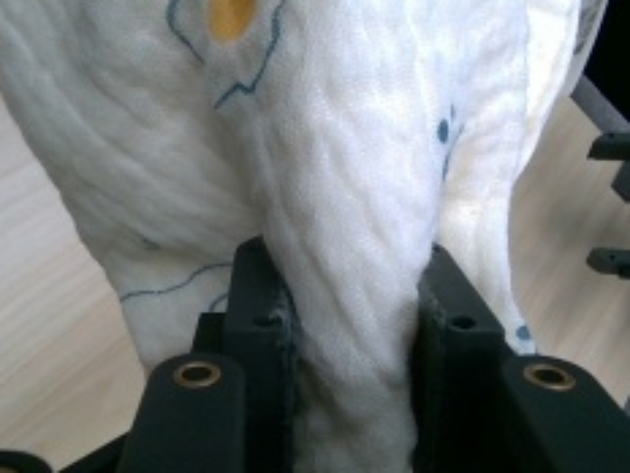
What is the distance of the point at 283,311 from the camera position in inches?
3.22

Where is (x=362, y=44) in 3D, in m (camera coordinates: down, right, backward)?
(-0.025, 0.006, -0.077)

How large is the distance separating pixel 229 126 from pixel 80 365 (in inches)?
8.81

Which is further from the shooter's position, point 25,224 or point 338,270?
point 25,224

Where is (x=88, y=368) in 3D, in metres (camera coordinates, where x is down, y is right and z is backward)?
(0.063, -0.108, -0.274)

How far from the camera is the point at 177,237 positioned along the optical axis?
0.328 feet

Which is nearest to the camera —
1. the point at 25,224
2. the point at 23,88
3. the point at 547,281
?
the point at 23,88

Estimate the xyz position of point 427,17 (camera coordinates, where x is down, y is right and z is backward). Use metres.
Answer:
(-0.029, 0.015, -0.081)

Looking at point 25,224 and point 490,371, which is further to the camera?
point 25,224

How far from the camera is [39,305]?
274mm

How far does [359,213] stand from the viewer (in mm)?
81

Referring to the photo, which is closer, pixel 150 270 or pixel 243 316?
pixel 243 316

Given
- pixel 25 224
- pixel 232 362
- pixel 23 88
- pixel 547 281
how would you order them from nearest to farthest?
pixel 232 362 < pixel 23 88 < pixel 25 224 < pixel 547 281

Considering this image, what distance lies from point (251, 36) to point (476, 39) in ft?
0.118

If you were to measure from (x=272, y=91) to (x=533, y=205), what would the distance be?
16.01 inches

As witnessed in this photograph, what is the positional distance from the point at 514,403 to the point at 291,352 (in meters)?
0.031

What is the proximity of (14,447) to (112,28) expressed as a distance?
0.754 feet

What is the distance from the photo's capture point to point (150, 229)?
0.098 m

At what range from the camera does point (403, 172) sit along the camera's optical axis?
81 millimetres

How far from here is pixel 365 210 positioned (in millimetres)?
81

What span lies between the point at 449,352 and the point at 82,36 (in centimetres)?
7.0

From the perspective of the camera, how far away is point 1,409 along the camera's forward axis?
253mm

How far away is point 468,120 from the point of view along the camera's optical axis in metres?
0.100
